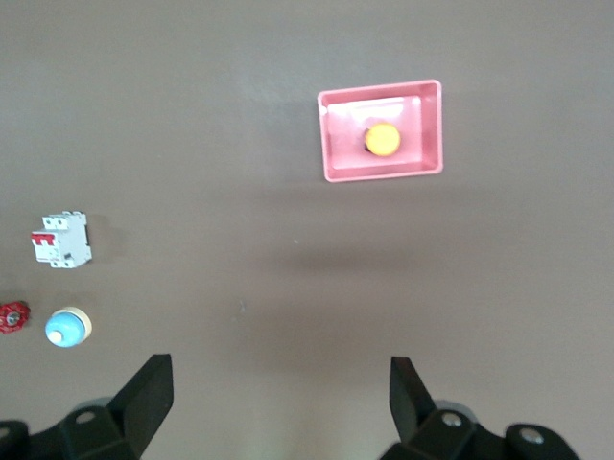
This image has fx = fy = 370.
Prompt: To line the hand up with the yellow button, how far left or right, and how far up or down? Report lengths in metres. No need to be exact. Format: JSON Use signs: + is right and down.
Response: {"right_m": 0.10, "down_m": -0.14}

Prompt: Left or right of the gripper: the pink box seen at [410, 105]? Format: JSON
Response: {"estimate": "right"}

Prompt: Give the along-axis distance from the fingertip plane to the yellow button. Report lengths in metres. No need to be exact. Format: JSON
Response: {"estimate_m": 0.29}

Prompt: Tool tip moves 0.6 m along its heading. Still short of the pink box afterwards? Format: JSON
Response: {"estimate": false}

